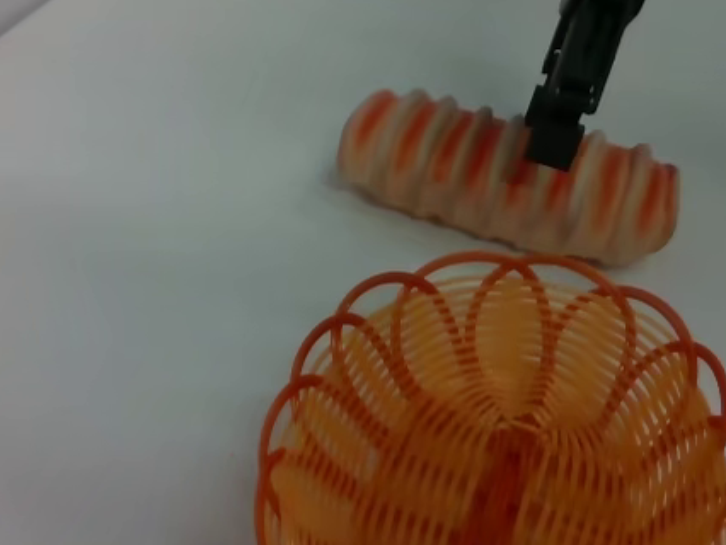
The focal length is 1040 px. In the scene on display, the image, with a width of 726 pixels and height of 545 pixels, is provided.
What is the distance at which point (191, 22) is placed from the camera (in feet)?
1.815

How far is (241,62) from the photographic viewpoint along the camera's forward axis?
1.721ft

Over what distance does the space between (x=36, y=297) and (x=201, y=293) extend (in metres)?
0.060

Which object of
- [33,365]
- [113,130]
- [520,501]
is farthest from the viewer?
[113,130]

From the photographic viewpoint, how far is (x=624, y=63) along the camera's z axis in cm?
54.9

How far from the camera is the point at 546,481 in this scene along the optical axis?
309 millimetres

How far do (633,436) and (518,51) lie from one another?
28.5cm

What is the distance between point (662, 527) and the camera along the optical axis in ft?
0.959

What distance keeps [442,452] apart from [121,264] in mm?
155

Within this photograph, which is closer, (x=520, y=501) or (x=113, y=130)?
(x=520, y=501)

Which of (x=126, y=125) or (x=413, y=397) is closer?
(x=413, y=397)

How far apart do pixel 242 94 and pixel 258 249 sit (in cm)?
11.9

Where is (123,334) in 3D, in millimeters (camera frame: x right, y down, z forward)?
(-86, 22, 370)

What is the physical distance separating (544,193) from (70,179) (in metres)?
0.197

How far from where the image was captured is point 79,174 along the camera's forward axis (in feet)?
1.452

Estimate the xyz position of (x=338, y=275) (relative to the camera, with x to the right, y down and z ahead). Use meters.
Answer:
(-0.010, 0.001, 0.403)

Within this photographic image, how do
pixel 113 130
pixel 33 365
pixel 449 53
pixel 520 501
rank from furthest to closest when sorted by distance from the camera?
1. pixel 449 53
2. pixel 113 130
3. pixel 33 365
4. pixel 520 501

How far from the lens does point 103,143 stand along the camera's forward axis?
18.18 inches

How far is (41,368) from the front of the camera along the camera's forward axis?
1.161 ft

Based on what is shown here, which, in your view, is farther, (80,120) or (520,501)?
(80,120)

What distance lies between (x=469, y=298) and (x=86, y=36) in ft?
0.964

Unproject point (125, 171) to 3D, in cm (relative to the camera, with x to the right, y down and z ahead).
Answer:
(-10.2, -4.4, 44.7)

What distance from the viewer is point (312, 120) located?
1.601 ft
